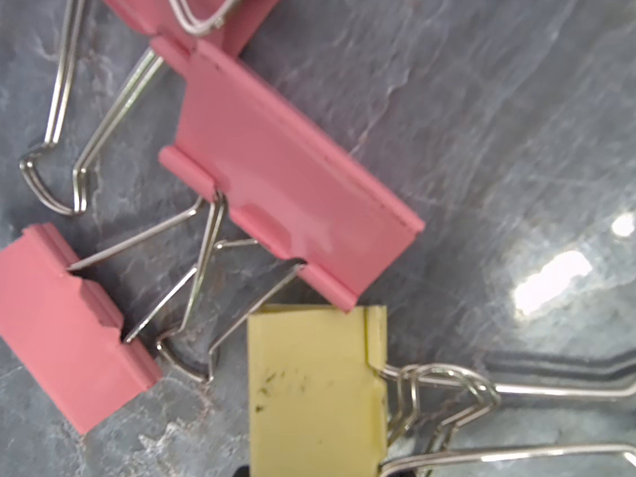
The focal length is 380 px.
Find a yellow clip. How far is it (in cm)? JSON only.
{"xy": [317, 394], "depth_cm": 8.4}
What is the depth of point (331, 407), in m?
0.085
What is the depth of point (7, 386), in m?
0.139
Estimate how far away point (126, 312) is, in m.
0.114
